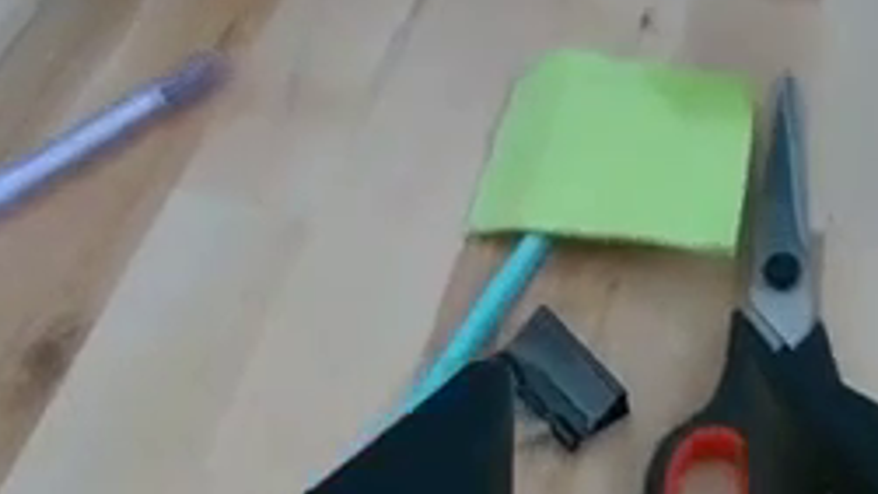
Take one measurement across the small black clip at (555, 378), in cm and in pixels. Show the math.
Physical span ≈ 3.2 cm
Endpoints: (514, 337), (603, 426)
Span in pixels = √((603 − 514)² + (426 − 337)²) = 126 px
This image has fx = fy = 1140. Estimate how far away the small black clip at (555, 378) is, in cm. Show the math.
Depth = focal length × physical span / span in pixels = 1140 × 3.2 / 126 = 29.0 cm
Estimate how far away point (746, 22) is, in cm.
38.2
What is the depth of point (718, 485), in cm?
27.5
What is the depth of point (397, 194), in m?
0.332
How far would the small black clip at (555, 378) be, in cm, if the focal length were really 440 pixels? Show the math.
Depth = focal length × physical span / span in pixels = 440 × 3.2 / 126 = 11.2 cm
